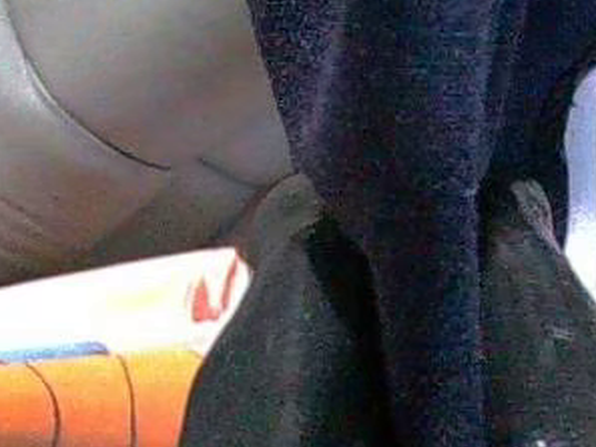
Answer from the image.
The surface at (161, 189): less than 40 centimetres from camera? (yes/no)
no
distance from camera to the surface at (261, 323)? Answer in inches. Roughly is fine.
3
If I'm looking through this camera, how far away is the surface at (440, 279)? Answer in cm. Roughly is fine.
6
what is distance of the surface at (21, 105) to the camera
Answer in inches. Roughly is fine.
23
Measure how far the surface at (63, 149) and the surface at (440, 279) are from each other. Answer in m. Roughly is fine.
0.57
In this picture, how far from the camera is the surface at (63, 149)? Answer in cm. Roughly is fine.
60
